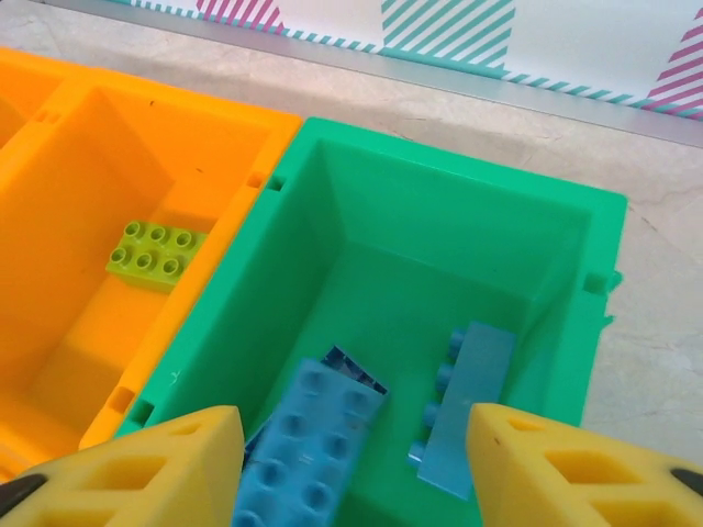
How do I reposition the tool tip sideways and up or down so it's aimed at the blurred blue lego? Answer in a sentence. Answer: Move 16 millimetres left and 49 millimetres down to align with the blurred blue lego.
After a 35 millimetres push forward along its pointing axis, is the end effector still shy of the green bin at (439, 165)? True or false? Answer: True.
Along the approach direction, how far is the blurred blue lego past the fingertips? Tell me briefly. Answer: Close to 38 millimetres.
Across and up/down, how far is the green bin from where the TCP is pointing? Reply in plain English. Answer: 32 millimetres right and 36 millimetres up to line up with the green bin.
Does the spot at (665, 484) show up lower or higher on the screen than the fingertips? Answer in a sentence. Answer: In the camera image, the spot at (665, 484) appears lower than the fingertips.
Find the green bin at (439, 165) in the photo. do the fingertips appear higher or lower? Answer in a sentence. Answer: In the photo, the fingertips appear lower than the green bin at (439, 165).
